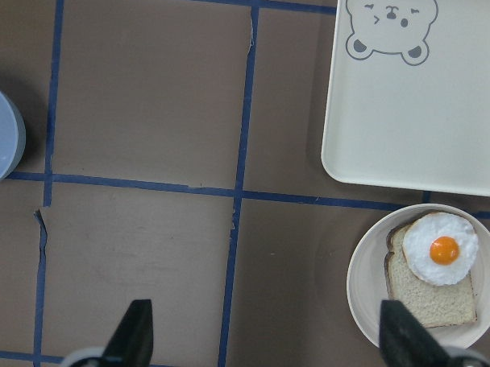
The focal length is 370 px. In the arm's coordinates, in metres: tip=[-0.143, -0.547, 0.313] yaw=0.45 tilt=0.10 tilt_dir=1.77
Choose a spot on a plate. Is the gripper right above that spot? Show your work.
Plate: at (365, 291)
Going straight down, the gripper lands at: (240, 216)
Error right in the image ~ 0.157 m
Error up in the image ~ -0.099 m
Image right, in the arm's axes = (cos(yaw), sin(yaw)) = (cos(0.45), sin(0.45)) = (0.900, 0.435)
Image up, in the arm's axes = (-sin(yaw), cos(yaw)) = (-0.435, 0.900)
Move = error right * image right + error up * image up = 0.157 * (0.900, 0.435) + (-0.099) * (-0.435, 0.900) = (0.184, -0.021) m
New position = tip + move = (-0.143, -0.547) + (0.184, -0.021) = (0.041, -0.568) m
Distance to move = sqrt(0.184**2 + (-0.021)**2) = 0.185 m
Lined up (within 0.02 m)? 0.185 >= 0.02, so no
